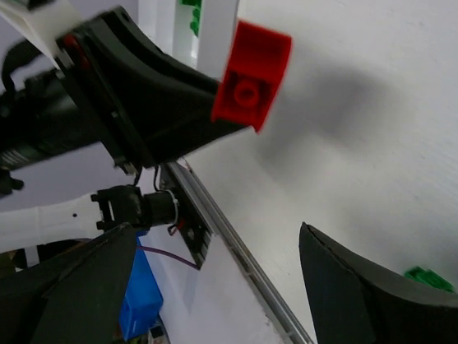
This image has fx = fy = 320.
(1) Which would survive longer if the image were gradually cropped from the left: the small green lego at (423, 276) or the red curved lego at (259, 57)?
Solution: The small green lego
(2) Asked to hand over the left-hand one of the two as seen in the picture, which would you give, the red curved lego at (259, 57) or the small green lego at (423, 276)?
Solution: The red curved lego
